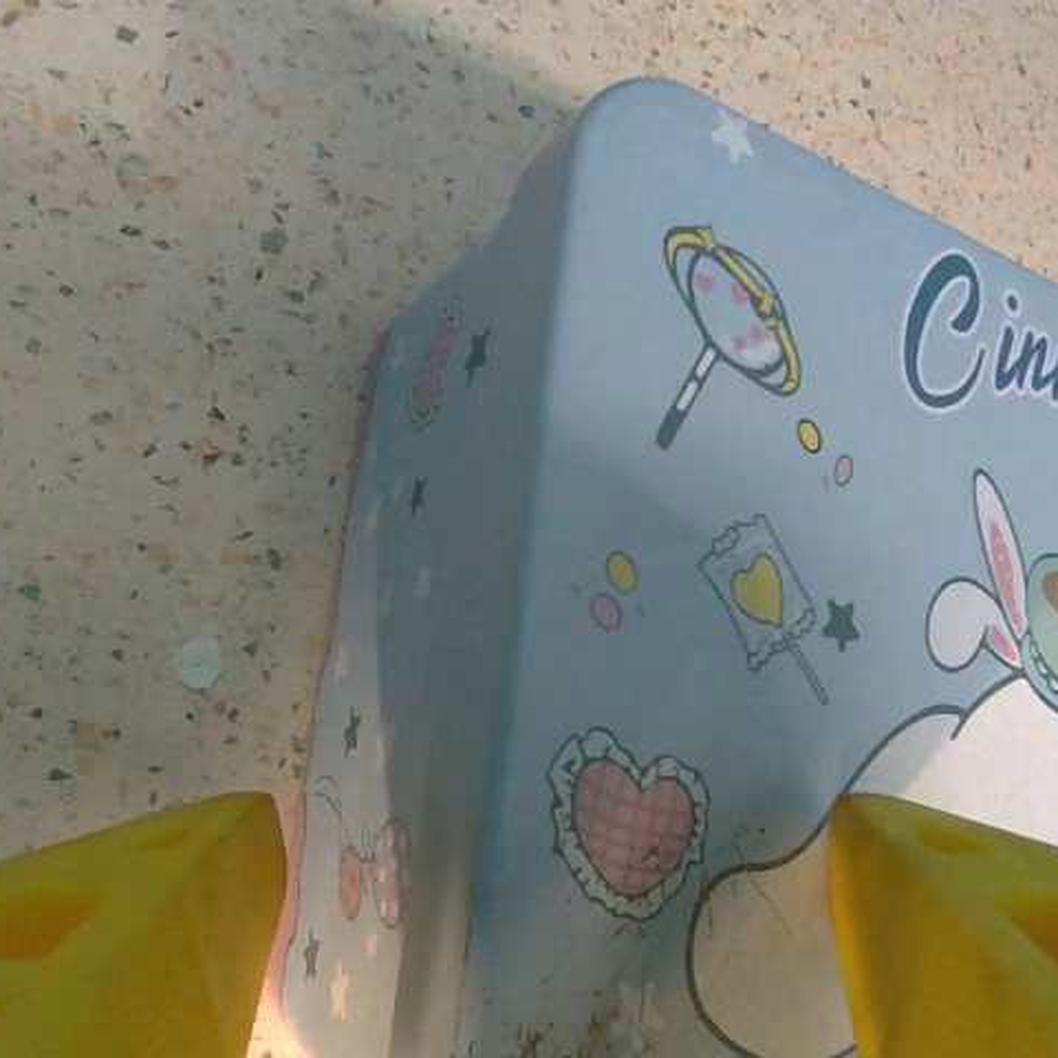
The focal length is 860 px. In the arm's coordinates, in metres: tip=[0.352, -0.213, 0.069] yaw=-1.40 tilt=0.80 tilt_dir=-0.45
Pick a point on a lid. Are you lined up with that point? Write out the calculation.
Lid: pixel (757, 397)
Spot straight below the gripper: (547, 843)
Gap right in the image: about 0.021 m
Gap up in the image: about 0.049 m
Image right, in the arm's axes = (cos(yaw), sin(yaw)) = (cos(-1.40), sin(-1.40)) = (0.170, -0.985)
Image up, in the arm's axes = (-sin(yaw), cos(yaw)) = (0.985, 0.170)
Move = gap right * image right + gap up * image up = 0.021 * (0.170, -0.985) + 0.049 * (0.985, 0.170) = (0.052, -0.012) m
New position = tip + move = (0.352, -0.213) + (0.052, -0.012) = (0.404, -0.225) m
Distance to move = sqrt(0.052^2 + (-0.012)^2) = 0.053 m
Lined up (within 0.02 m)? 0.053 >= 0.02, so no
